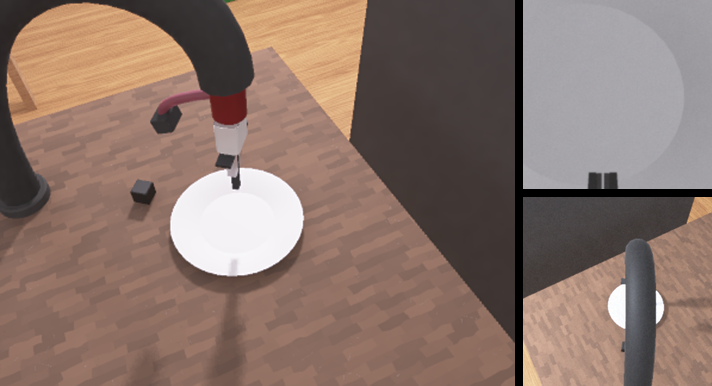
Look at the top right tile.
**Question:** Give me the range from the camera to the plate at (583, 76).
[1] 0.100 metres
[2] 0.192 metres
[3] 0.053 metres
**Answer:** [2] 0.192 metres

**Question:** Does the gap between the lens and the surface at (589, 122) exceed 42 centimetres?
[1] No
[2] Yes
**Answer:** [1] No

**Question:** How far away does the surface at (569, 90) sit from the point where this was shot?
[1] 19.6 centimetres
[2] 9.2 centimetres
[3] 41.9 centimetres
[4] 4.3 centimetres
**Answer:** [1] 19.6 centimetres

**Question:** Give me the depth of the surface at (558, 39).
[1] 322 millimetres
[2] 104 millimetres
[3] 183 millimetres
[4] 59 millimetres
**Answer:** [3] 183 millimetres

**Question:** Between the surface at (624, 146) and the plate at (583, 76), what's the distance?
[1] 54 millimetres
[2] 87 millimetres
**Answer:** [1] 54 millimetres

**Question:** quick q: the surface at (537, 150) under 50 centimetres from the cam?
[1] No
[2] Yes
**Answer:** [2] Yes

